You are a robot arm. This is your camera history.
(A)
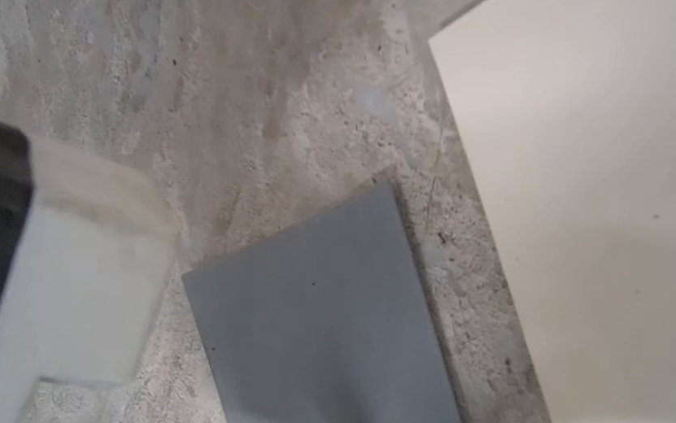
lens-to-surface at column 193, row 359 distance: 22.8 centimetres
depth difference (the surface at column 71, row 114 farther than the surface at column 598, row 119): 16.7 centimetres
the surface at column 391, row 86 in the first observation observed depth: 14.2 centimetres
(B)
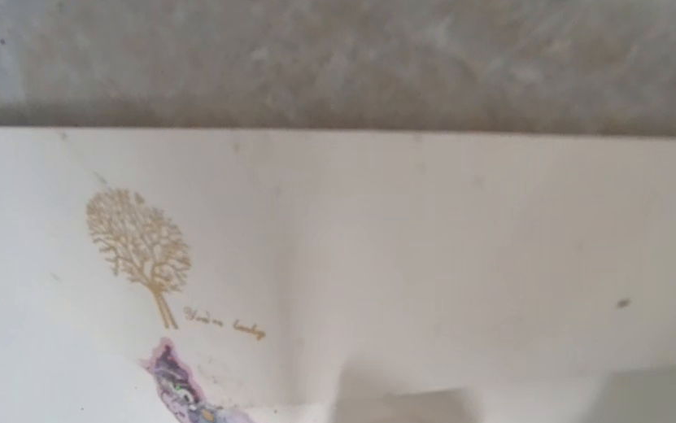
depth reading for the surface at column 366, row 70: 7.6 centimetres
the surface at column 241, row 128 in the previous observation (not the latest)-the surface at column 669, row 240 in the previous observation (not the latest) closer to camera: the surface at column 669, row 240 in the previous observation (not the latest)
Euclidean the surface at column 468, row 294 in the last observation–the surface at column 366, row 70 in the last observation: 3.4 centimetres
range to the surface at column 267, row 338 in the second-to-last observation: 19.0 centimetres
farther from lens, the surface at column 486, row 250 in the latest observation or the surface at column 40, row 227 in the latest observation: the surface at column 40, row 227 in the latest observation
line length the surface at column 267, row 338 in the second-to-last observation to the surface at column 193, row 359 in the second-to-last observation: 5.4 centimetres
